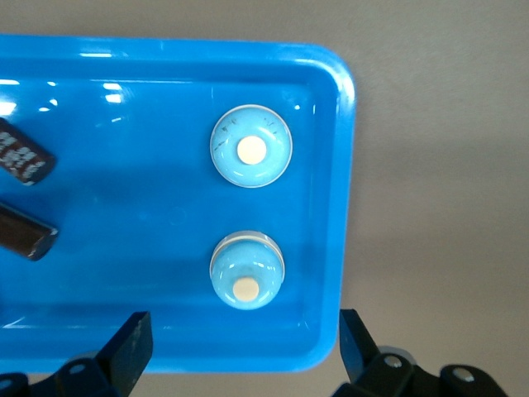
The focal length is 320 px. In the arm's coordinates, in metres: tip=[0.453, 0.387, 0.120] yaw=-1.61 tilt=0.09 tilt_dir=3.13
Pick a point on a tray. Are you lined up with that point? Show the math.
Tray: at (126, 111)
Spot straight below the gripper: (250, 253)
Offset right in the image ~ -0.097 m
Offset up in the image ~ 0.110 m
Image right, in the arm's axes = (cos(yaw), sin(yaw)) = (cos(-1.61), sin(-1.61)) = (-0.039, -0.999)
Image up, in the arm's axes = (-sin(yaw), cos(yaw)) = (0.999, -0.039)
Move = offset right * image right + offset up * image up = -0.097 * (-0.039, -0.999) + 0.110 * (0.999, -0.039) = (0.114, 0.093) m
Goal = tip + move = (0.453, 0.387) + (0.114, 0.093) = (0.567, 0.480) m
Distance to move = sqrt(0.114**2 + 0.093**2) = 0.147 m
Lined up (within 0.02 m)? 0.147 >= 0.02, so no
